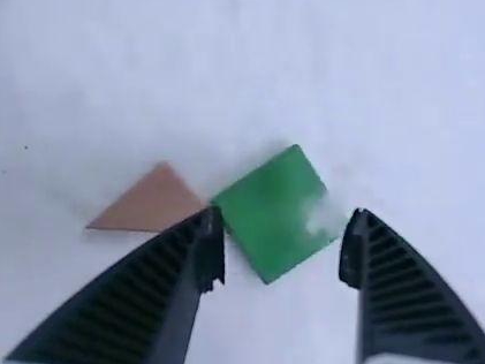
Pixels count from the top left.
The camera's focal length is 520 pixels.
- For a two-finger grasp, how wide is the green square in centimetres? Round it.
= 4
- If I'm looking through this camera, how far away is the tan triangle in centimetres? Round it.
= 18
- Give the 3D distance separating the green square at pixel (274, 211) and the tan triangle at pixel (151, 199). Use centimetres. Round it.
= 4
